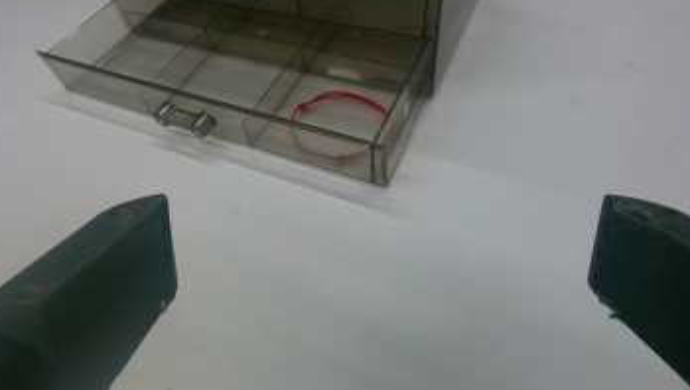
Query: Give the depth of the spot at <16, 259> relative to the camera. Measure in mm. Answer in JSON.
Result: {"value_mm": 202}
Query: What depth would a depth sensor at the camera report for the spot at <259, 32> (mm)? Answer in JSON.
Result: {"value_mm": 272}
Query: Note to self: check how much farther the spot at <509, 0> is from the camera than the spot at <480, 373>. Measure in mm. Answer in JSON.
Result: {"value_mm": 147}
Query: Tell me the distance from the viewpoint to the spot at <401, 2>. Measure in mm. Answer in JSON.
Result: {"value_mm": 209}
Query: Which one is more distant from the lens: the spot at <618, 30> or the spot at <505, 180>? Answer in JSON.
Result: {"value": "spot at <618, 30>"}
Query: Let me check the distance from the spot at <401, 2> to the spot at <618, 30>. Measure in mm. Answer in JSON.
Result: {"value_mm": 165}
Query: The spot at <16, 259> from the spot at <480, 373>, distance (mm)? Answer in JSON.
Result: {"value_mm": 213}
